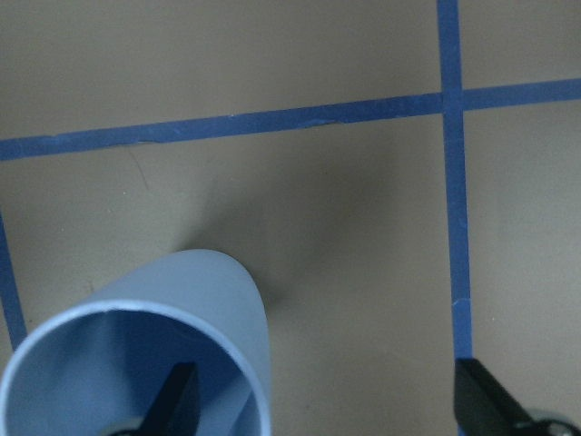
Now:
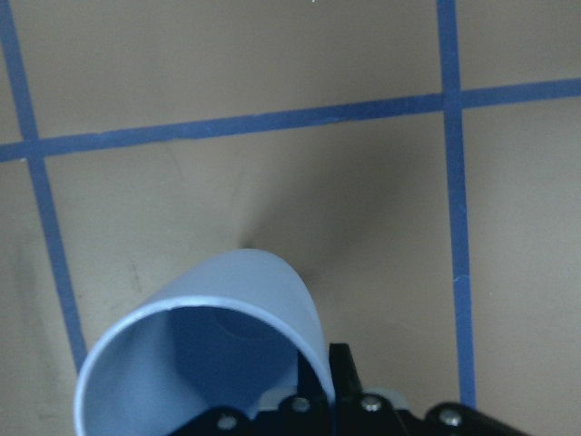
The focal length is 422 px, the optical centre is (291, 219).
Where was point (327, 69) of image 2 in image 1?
[311, 65]
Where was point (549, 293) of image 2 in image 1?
[559, 318]
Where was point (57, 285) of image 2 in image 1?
[6, 307]
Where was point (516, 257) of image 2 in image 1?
[523, 278]
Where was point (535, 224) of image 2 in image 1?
[544, 241]
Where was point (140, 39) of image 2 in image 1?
[98, 28]
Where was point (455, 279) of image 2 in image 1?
[454, 302]
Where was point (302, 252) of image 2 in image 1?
[283, 271]
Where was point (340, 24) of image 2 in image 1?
[327, 14]
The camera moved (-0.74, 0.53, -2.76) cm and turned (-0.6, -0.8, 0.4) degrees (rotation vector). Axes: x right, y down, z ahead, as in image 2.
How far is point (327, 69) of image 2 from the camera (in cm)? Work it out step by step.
In image 1: (311, 65)
Lens distortion: small
Corrected for the turn = (311, 65) rotated by (0.6, 0.8, -0.4) degrees = (316, 60)
Parallax in x = 316 - 327 = -11 px
Pixels from centre = 316 - 291 = 25 px
Depth = (focal length · move right - pixels from centre · move ahead) / parallax = (422 · (-0.74) - 25 · (-2.76)) / (-11) = (-312.28 - (-69)) / (-11) = -243.28 / (-11) = 22.1 cm
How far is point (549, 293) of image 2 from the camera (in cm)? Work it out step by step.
In image 1: (559, 318)
Lens distortion: small
Corrected for the turn = (559, 318) rotated by (0.6, 0.8, -0.4) degrees = (567, 312)
Parallax in y = 312 - 293 = 19 px
Pixels from centre = 312 - 219 = 93 px
Depth = (focal length · move down - pixels from centre · move ahead) / parallax = (422 · 0.53 - 93 · (-2.76)) / 19 = (223.66 - (-256.68)) / 19 = 480.34 / 19 = 25.3 cm
